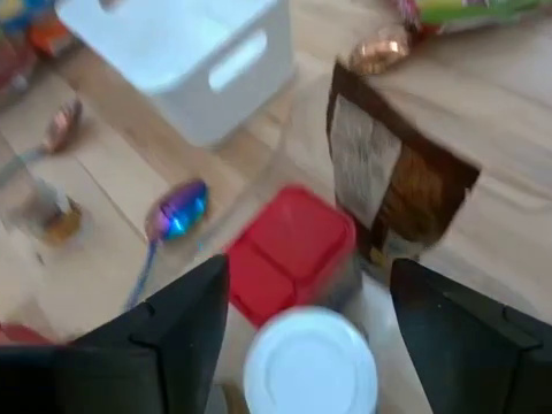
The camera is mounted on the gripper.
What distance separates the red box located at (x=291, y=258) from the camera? Around 17.0 cm
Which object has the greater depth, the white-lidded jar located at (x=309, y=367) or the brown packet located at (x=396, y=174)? The brown packet
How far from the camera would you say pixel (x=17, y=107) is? Around 42.7 cm
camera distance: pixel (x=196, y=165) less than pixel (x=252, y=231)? No
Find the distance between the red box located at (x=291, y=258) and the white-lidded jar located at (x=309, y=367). Around 5.5 cm
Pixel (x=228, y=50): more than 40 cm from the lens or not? No
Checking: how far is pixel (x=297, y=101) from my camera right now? Around 32.7 cm
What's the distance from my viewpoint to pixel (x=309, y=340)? Around 12.9 cm
